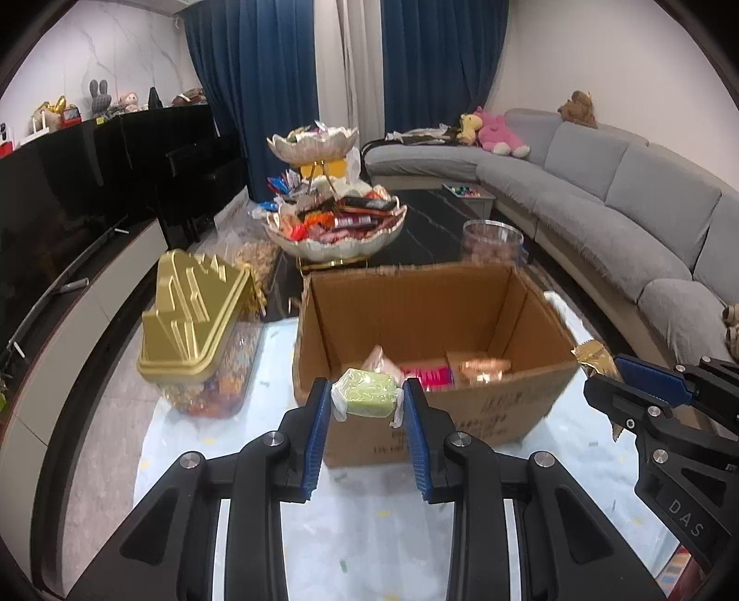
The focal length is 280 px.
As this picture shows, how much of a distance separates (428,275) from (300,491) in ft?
0.850

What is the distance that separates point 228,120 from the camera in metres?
1.938

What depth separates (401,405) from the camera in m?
0.117

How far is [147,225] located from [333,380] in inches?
60.73

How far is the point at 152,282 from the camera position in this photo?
1269 millimetres

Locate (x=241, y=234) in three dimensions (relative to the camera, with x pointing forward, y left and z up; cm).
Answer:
(50.7, 24.6, 15.8)

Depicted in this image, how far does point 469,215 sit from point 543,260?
0.805 metres

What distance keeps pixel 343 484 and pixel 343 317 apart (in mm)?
186

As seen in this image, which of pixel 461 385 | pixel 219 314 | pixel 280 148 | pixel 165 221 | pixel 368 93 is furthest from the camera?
pixel 368 93

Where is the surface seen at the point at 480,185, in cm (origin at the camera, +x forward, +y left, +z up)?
(171.2, -79.4, 89.4)

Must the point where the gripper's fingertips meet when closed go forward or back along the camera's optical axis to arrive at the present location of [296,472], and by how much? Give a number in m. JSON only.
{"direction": "back", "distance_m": 0.063}

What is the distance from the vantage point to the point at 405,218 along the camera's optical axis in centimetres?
78.5

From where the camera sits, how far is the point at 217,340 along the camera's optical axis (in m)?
0.294

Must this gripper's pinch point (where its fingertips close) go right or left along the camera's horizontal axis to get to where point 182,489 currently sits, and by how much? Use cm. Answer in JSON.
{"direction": "left", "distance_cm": 4.8}

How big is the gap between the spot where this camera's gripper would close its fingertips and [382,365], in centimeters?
19.0

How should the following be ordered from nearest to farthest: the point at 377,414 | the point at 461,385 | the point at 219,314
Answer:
the point at 377,414 < the point at 461,385 < the point at 219,314

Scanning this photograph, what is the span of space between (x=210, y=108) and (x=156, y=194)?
143.0 cm

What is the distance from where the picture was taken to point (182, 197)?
144.4cm

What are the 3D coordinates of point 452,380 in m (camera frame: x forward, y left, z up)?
(0.342, -0.109, -0.084)

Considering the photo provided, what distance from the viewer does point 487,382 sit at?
178 mm

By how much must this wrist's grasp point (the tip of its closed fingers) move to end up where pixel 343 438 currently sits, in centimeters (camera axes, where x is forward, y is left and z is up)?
(8.6, 1.8, -6.7)

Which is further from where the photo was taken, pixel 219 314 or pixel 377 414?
pixel 219 314

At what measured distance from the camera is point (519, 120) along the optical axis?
1.809 metres

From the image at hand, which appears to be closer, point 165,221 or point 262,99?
point 165,221

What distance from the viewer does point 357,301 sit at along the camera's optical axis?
0.308m

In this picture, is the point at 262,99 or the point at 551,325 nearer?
the point at 551,325

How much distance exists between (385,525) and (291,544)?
97 mm
